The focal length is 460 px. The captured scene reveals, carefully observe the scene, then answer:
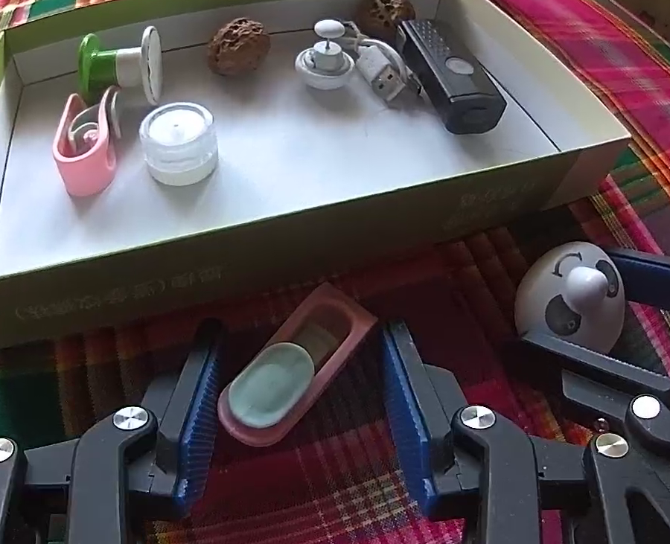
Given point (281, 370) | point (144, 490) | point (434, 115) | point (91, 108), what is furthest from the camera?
point (434, 115)

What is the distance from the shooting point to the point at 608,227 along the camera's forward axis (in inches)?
6.80

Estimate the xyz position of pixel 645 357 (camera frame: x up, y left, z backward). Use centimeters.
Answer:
(-3.6, -11.6, -14.2)

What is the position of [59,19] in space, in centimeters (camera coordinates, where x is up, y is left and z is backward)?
(11.3, 12.6, -16.0)

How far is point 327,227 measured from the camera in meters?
0.118

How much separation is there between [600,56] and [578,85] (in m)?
0.147

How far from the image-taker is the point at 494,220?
0.508ft

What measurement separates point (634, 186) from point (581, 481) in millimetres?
175

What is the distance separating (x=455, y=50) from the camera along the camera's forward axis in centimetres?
18.5

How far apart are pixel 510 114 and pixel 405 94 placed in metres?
0.052

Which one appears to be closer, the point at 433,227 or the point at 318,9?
the point at 433,227

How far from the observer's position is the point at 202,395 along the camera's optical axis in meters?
0.090

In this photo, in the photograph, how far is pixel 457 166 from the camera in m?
0.176

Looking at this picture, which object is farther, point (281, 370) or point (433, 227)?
point (433, 227)

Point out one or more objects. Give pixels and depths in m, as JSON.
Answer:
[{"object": "small pink oval case", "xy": [291, 377], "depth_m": 0.105}, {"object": "wide green cardboard box", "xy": [123, 295], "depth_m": 0.112}]

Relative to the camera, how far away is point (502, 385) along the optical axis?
13.3cm

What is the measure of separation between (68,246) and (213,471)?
88mm

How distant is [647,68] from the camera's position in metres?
0.268
